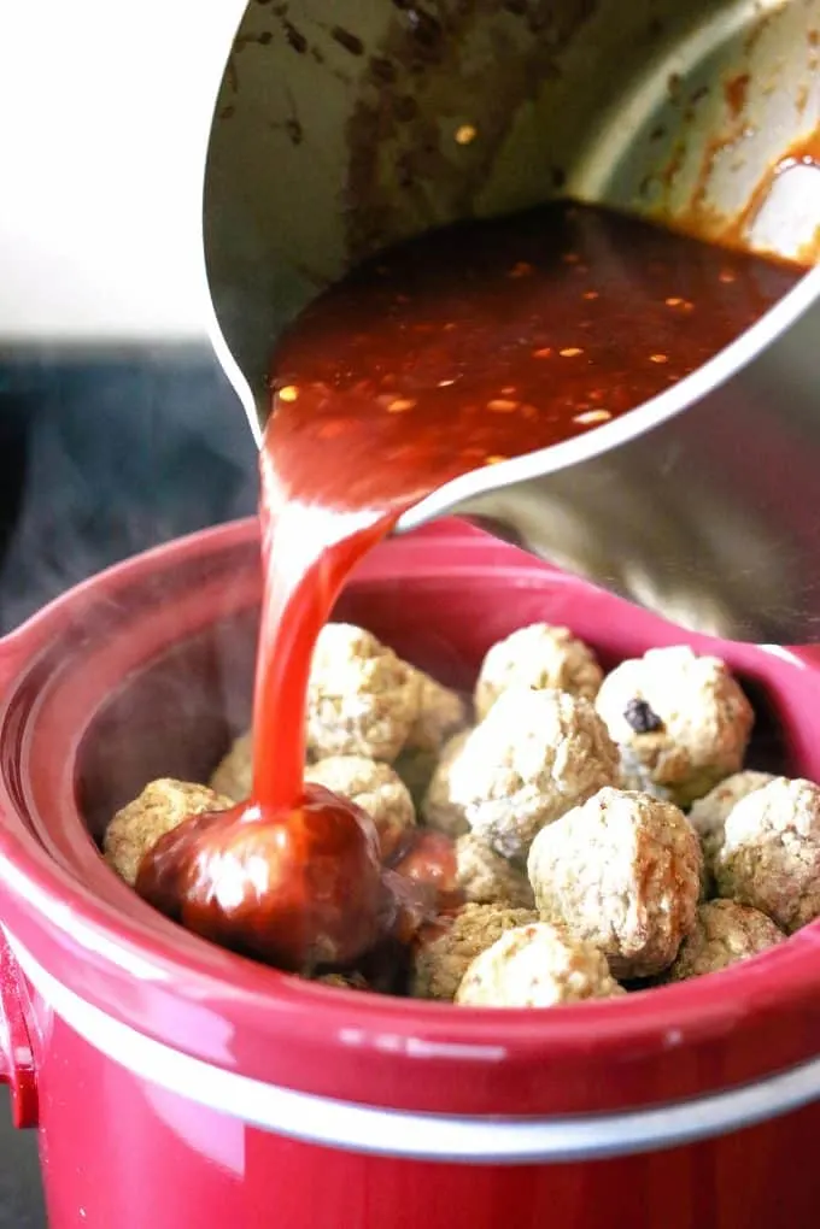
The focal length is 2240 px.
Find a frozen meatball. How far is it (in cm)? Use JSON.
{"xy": [621, 877], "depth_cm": 37.9}
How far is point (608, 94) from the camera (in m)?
0.446
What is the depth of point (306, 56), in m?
0.409
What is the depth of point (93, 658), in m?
0.434
